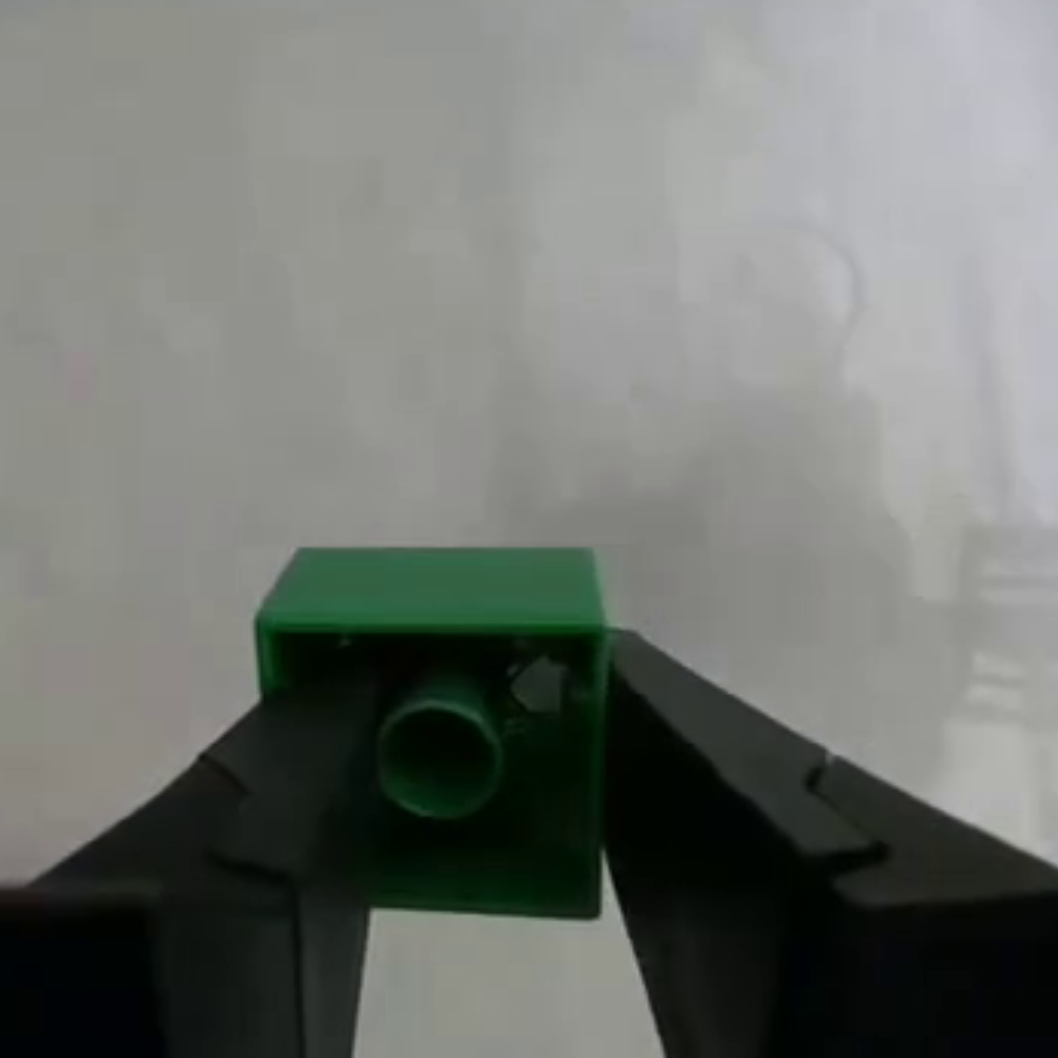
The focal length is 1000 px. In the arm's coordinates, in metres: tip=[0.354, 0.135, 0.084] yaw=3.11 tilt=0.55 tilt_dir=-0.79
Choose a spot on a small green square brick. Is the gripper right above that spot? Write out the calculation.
Small green square brick: at (441, 720)
Going straight down, the gripper lands at: (481, 677)
Offset right in the picture ~ 0.001 m
Offset up in the picture ~ -0.002 m
Picture right, in the arm's axes = (cos(yaw), sin(yaw)) = (cos(3.11), sin(3.11)) = (-1.000, 0.032)
Picture up, in the arm's axes = (-sin(yaw), cos(yaw)) = (-0.032, -1.000)
Move = offset right * picture right + offset up * picture up = 0.001 * (-1.000, 0.032) + (-0.002) * (-0.032, -1.000) = (-0.001, 0.002) m
Goal = tip + move = (0.354, 0.135) + (-0.001, 0.002) = (0.353, 0.137) m
Distance to move = sqrt((-0.001)**2 + 0.002**2) = 0.002 m
Lined up (within 0.02 m)? 0.002 < 0.02, so yes
